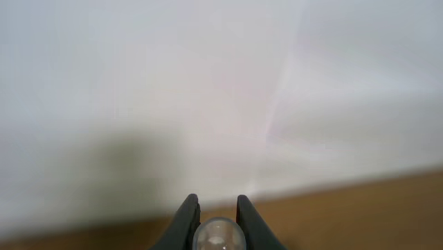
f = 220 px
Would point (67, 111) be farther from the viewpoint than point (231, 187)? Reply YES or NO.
NO.
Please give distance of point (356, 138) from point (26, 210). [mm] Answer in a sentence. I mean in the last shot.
The direct distance between point (356, 138) and point (26, 210) works out to 527 mm.
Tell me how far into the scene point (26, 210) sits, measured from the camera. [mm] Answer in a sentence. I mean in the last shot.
The camera is separated from point (26, 210) by 316 mm.
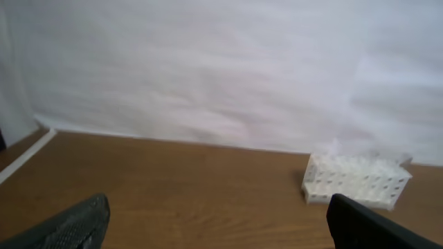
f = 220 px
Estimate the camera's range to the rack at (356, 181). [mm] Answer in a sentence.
From the lens, the rack at (356, 181) is about 441 mm away.
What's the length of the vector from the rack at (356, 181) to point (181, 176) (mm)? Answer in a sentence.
From the rack at (356, 181) to point (181, 176) it is 369 mm.
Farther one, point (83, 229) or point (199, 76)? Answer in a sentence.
Between point (83, 229) and point (199, 76), the object deeper in the scene is point (199, 76).
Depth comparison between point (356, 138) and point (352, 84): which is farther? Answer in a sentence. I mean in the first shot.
Seen from the camera, of point (356, 138) and point (352, 84) the further one is point (356, 138).
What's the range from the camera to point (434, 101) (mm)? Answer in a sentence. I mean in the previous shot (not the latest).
The picture puts point (434, 101) at a depth of 365 mm.
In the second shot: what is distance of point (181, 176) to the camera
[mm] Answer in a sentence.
The picture puts point (181, 176) at a depth of 523 mm.
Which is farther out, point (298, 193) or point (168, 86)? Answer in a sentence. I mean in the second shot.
Of point (298, 193) and point (168, 86), the more remote from the camera is point (168, 86).
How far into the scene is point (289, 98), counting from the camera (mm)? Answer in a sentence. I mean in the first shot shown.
Judging by eye, point (289, 98) is 297 mm from the camera.
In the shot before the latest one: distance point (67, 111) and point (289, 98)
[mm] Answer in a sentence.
Point (67, 111) and point (289, 98) are 262 mm apart.
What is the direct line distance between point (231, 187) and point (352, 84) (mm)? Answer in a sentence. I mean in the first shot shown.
Taking depth into account, point (231, 187) and point (352, 84) are 247 mm apart.
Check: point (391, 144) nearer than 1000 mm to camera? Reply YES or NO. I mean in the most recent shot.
YES.
